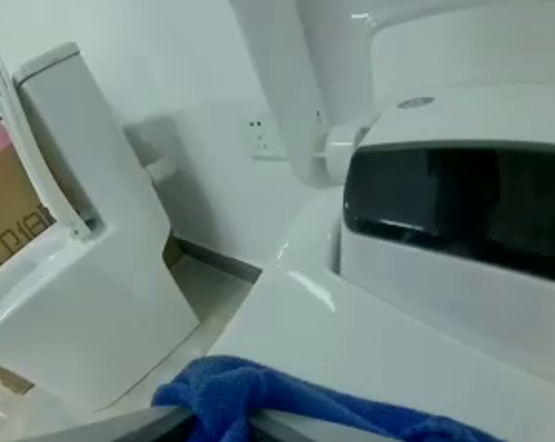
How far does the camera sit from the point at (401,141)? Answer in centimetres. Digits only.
13.0
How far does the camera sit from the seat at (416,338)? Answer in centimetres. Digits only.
10.9
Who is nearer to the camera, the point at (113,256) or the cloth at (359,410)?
cloth at (359,410)
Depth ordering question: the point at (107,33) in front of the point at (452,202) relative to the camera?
No
